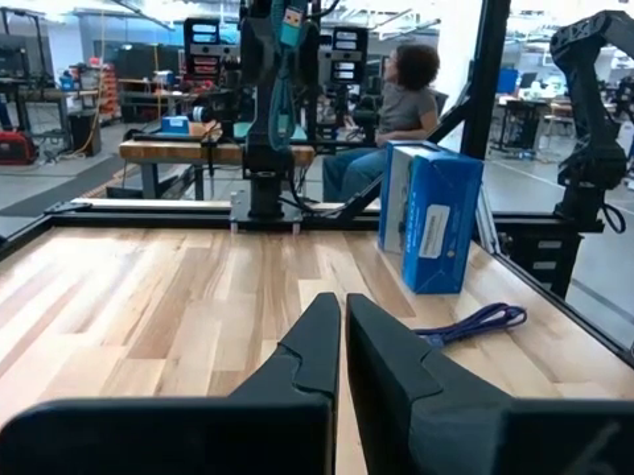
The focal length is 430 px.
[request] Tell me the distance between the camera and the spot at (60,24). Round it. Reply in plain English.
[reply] The range from the camera to the spot at (60,24) is 4.54 metres.
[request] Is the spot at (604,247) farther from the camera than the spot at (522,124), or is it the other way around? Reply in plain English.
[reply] As for the spot at (604,247) and the spot at (522,124), the farther away is the spot at (522,124).
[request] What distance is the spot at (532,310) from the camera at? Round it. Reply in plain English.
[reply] The spot at (532,310) is at a depth of 0.52 metres.
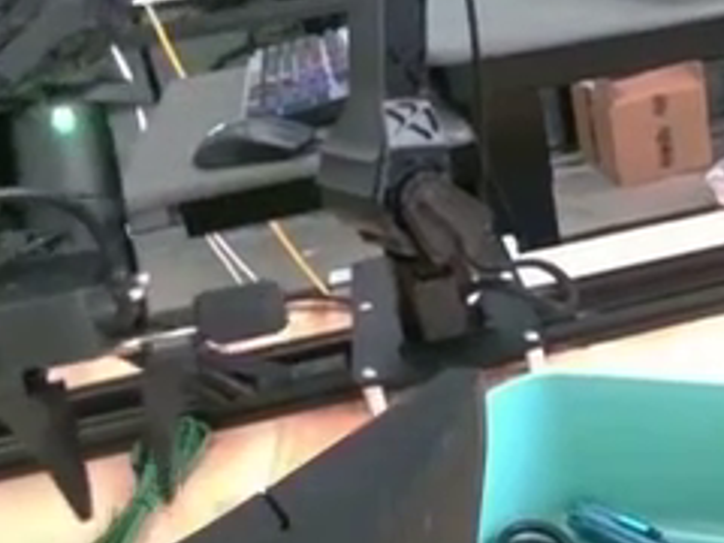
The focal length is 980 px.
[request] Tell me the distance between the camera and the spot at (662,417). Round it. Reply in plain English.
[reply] The range from the camera to the spot at (662,417) is 0.45 metres.
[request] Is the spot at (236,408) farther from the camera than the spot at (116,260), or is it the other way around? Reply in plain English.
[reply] As for the spot at (236,408) and the spot at (116,260), the farther away is the spot at (236,408).
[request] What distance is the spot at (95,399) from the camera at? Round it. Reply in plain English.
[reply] The spot at (95,399) is at a depth of 0.70 metres.
